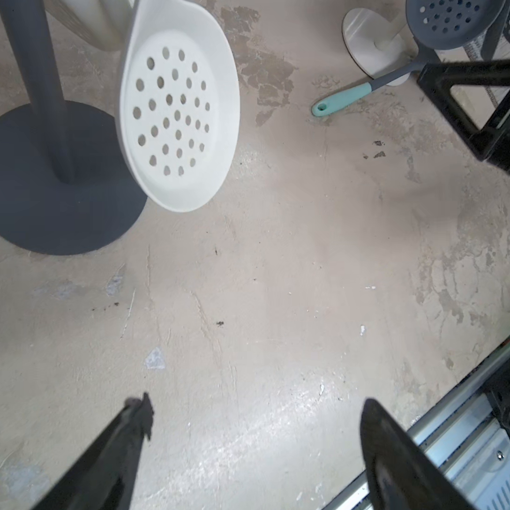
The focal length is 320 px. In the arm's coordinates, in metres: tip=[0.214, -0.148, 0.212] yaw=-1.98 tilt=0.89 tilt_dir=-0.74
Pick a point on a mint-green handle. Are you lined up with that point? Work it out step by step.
Mint-green handle: pixel (342, 98)
Where the gripper would land if lowered vertically: (168, 377)
Gap right in the image ≈ 0.196 m
Gap up in the image ≈ 0.318 m
Image right, in the arm's axes = (cos(yaw), sin(yaw)) = (cos(-1.98), sin(-1.98)) = (-0.398, -0.917)
Image up, in the arm's axes = (-sin(yaw), cos(yaw)) = (0.917, -0.398)
Move = gap right × image right + gap up × image up = 0.196 × (-0.398, -0.917) + 0.318 × (0.917, -0.398) = (0.214, -0.306) m
New position = tip + move = (0.214, -0.148) + (0.214, -0.306) = (0.428, -0.454) m
Distance to move = √(0.214² + (-0.306)²) = 0.373 m
Lined up (within 0.02 m)? 0.373 ≥ 0.02, so no
